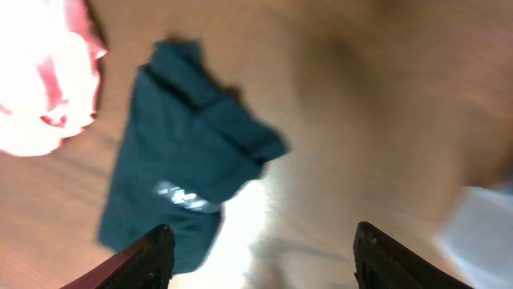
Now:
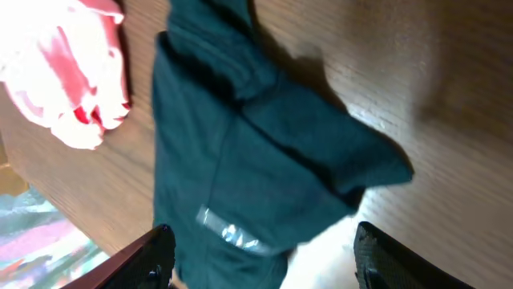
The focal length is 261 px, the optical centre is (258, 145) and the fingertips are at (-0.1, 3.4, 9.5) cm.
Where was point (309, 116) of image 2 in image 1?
[235, 117]
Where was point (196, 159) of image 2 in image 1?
[162, 143]
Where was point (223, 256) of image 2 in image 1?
[173, 219]
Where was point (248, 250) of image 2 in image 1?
[194, 209]
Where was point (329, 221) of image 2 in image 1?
[247, 178]
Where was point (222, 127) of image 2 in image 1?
[185, 120]
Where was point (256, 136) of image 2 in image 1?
[207, 126]
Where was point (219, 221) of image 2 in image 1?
[173, 189]
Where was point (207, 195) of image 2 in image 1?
[166, 169]
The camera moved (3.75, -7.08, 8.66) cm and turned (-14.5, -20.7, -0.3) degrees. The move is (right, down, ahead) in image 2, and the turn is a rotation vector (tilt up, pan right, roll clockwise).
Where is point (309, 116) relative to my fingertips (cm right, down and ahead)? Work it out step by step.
In image 1: (235, 117)
Lens distortion: small
Corrected for the turn = (235, 117) rotated by (14.5, 20.7, 0.3) degrees = (334, 44)
Parallax in y = 44 − 116 = -72 px
Pixels from centre = 44 − 145 = -101 px
Depth = (focal length × move down − pixels from centre × move ahead) / parallax = (261 × (-7.08) − (-101) × 8.66) / (-72) = (-1847.88 − (-874.66)) / (-72) = -973.22 / (-72) = 13.5 cm
Right of the camera = (x − centre x) × depth / focal length = (309 − 258) × 13.5 / 261 = 2.6 cm
Down from the camera = (y − centre y) × depth / focal length = (116 − 145) × 13.5 / 261 = -1.5 cm
Offset = (right, down, depth) − fingertips = (2.6, -1.5, 13.5) − (-0.1, 3.4, 9.5) = (2.7, -4.9, 4.0) cm
Is that point where the fingertips would close? no
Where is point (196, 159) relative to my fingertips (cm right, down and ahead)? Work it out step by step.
In image 1: (162, 143)
Lens distortion: small
Corrected for the turn = (162, 143) rotated by (14.5, 20.7, 0.3) degrees = (259, 77)
Parallax in y = 77 − 159 = -82 px
Pixels from centre = 77 − 145 = -68 px
Depth = (focal length × move down − pixels from centre × move ahead) / parallax = (261 × (-7.08) − (-68) × 8.66) / (-82) = (-1847.88 − (-588.88)) / (-82) = -1259 / (-82) = 15.4 cm
Right of the camera = (x − centre x) × depth / focal length = (196 − 258) × 15.4 / 261 = -3.7 cm
Down from the camera = (y − centre y) × depth / focal length = (159 − 145) × 15.4 / 261 = 0.8 cm
Offset = (right, down, depth) − fingertips = (-3.7, 0.8, 15.4) − (-0.1, 3.4, 9.5) = (-3.6, -2.6, 5.9) cm
Is that point where the fingertips would close? no
